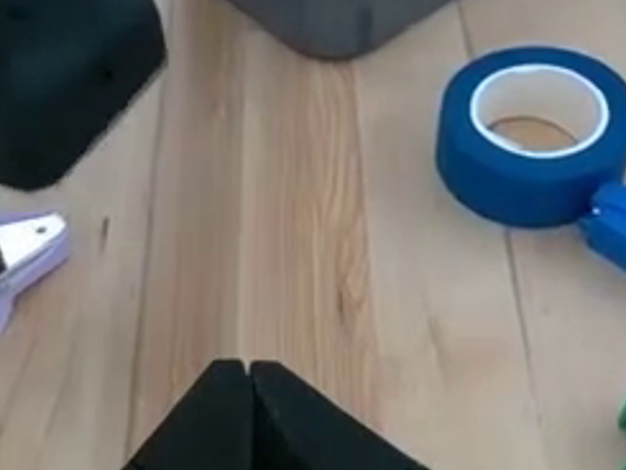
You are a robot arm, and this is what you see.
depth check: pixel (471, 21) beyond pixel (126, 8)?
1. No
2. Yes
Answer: 2
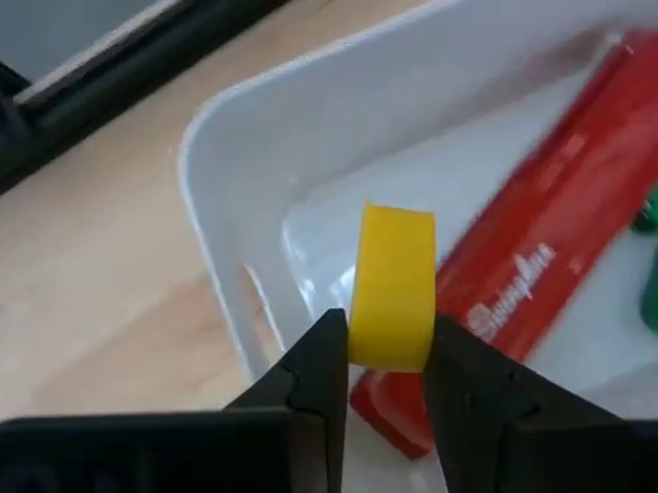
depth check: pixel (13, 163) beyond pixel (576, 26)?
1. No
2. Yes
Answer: 2
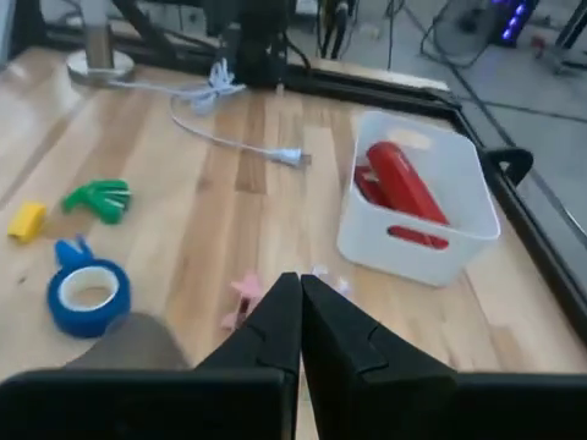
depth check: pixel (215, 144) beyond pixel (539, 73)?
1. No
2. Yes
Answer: 1
